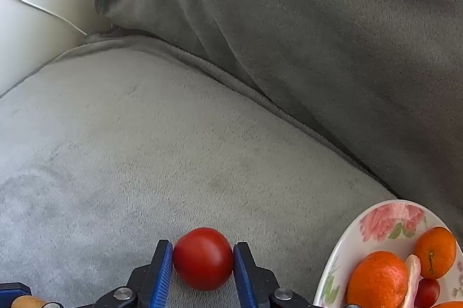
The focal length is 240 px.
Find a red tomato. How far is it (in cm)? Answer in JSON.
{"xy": [203, 258], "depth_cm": 11.3}
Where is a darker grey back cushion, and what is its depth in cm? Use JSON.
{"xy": [335, 38], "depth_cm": 12.1}
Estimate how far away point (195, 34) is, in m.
0.221
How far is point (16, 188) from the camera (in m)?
0.154
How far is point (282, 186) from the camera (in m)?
0.167
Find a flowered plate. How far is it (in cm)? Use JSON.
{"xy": [390, 216], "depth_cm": 12.5}
